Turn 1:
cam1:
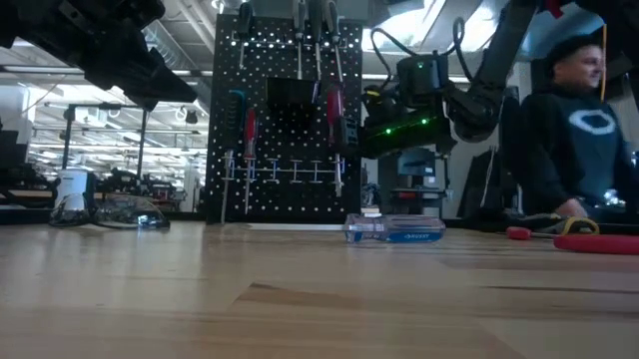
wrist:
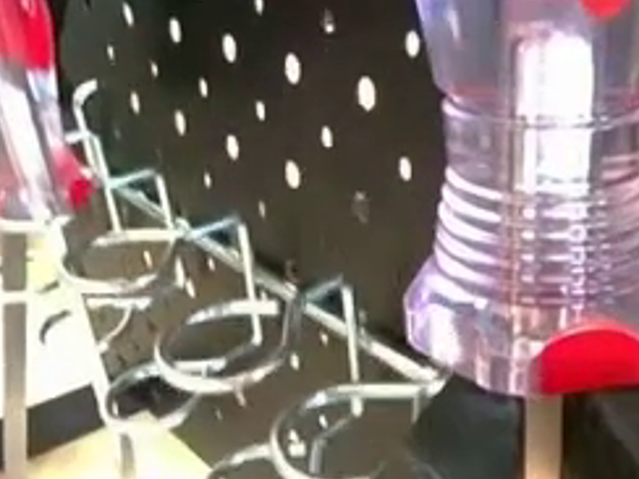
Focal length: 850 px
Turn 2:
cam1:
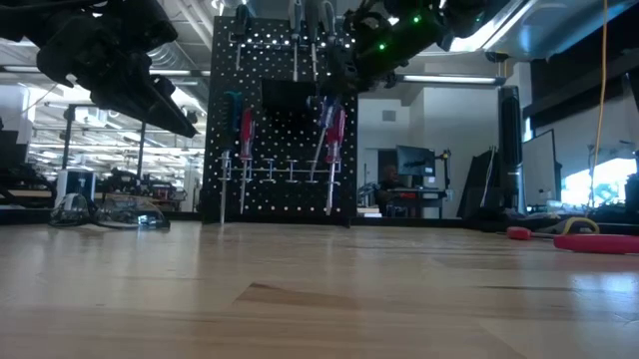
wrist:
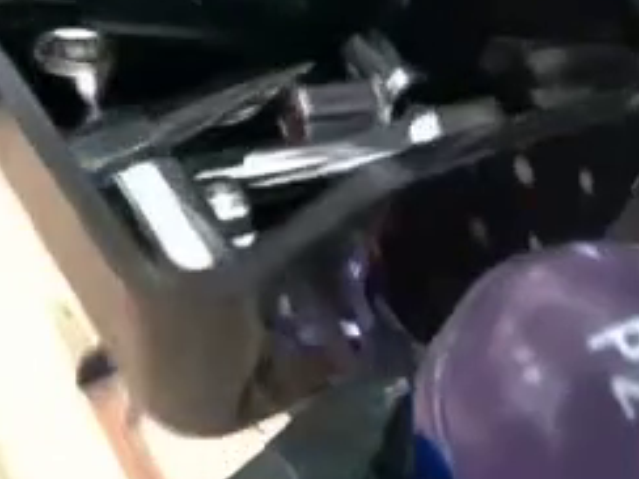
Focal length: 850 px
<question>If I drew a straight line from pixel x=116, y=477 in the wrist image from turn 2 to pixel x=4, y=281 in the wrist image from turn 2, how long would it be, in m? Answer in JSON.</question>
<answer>{"result_m": 0.129}</answer>
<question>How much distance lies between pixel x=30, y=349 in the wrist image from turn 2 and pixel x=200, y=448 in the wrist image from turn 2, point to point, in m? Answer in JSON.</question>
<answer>{"result_m": 0.095}</answer>
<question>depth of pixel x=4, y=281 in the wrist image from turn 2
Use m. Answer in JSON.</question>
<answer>{"result_m": 0.442}</answer>
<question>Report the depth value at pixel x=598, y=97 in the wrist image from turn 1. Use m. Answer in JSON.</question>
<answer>{"result_m": 0.078}</answer>
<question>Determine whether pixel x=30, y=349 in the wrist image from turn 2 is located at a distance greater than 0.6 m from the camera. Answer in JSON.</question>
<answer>{"result": false}</answer>
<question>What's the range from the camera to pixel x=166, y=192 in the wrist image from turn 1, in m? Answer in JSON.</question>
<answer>{"result_m": 0.253}</answer>
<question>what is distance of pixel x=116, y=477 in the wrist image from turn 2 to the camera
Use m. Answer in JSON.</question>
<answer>{"result_m": 0.366}</answer>
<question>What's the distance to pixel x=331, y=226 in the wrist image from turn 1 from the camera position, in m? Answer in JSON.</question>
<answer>{"result_m": 0.195}</answer>
